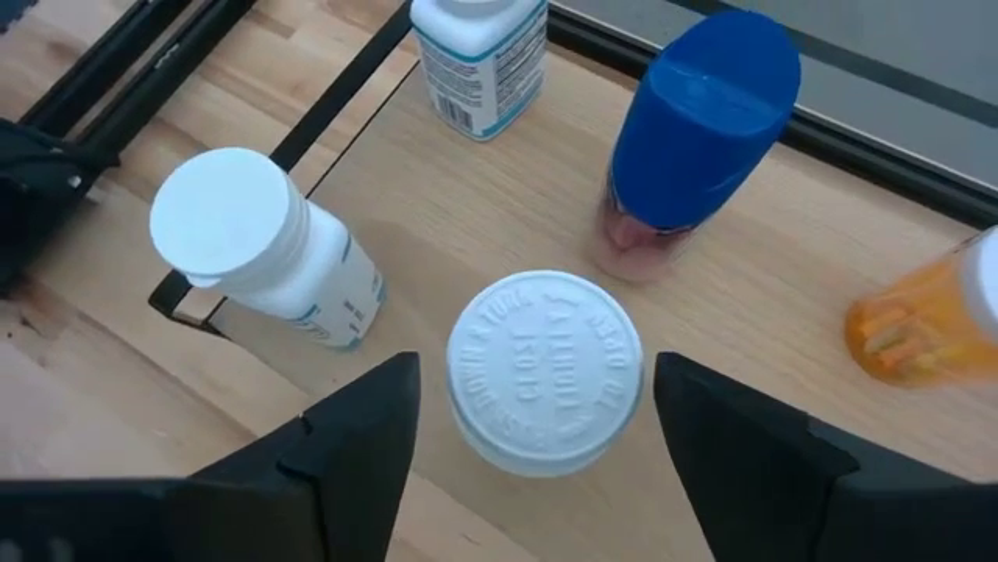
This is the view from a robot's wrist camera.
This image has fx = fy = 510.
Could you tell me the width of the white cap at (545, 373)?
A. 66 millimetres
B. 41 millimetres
B
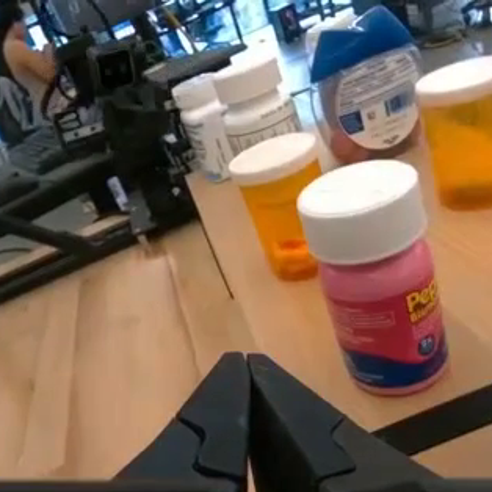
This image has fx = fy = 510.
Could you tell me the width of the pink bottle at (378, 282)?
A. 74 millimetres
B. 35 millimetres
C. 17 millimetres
B
